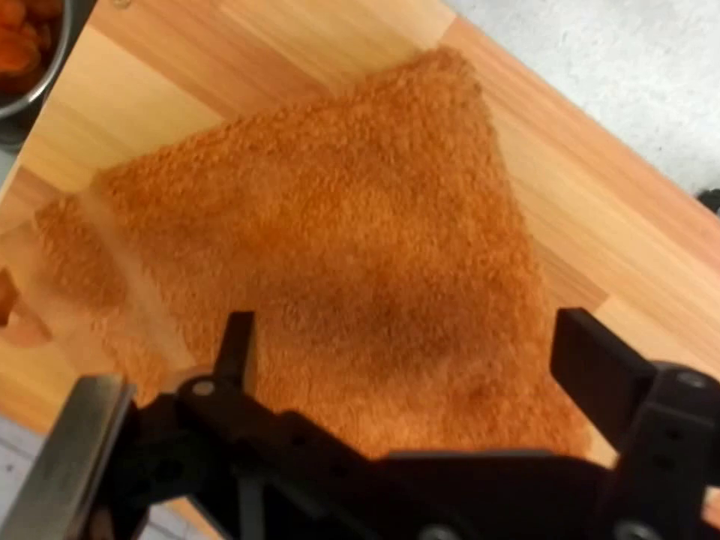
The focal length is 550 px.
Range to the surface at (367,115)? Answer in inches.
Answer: ~7.6 in
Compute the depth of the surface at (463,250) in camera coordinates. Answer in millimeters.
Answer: ~212 mm
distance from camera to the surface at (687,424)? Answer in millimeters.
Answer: ~99 mm
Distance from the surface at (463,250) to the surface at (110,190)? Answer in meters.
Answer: ~0.135 m
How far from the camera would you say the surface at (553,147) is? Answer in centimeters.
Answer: ~21.4 cm
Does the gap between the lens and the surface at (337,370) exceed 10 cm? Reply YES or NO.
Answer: YES
